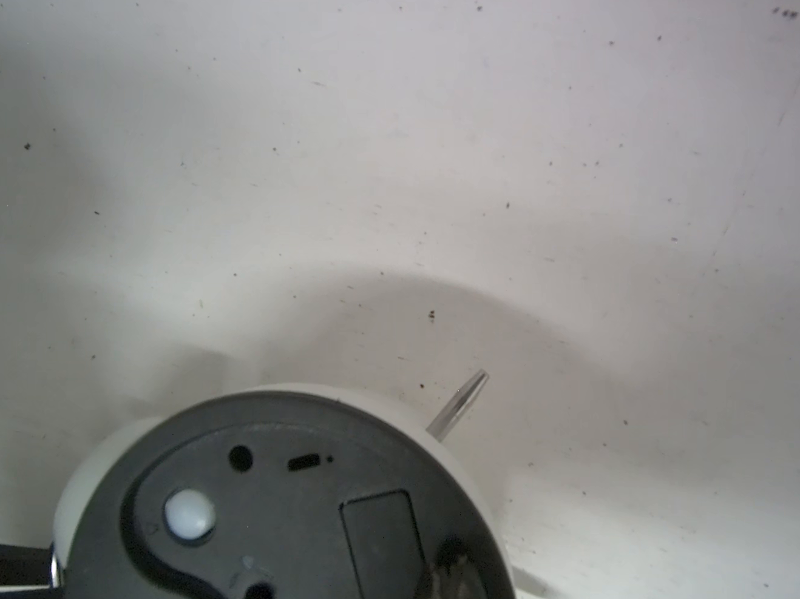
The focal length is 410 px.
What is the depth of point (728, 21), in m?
0.113
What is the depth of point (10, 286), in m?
0.140
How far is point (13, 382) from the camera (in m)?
0.144
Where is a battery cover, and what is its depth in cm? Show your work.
Pixel: (378, 533)
Endpoints: (359, 590), (421, 576)
Size in pixels = √((421 - 359)² + (590 - 576)²) = 64 px
Real size ≈ 1.3 cm
Distance from the camera = focal length · real size / size in pixels = 410 · 1.3 / 64 = 8.3 cm
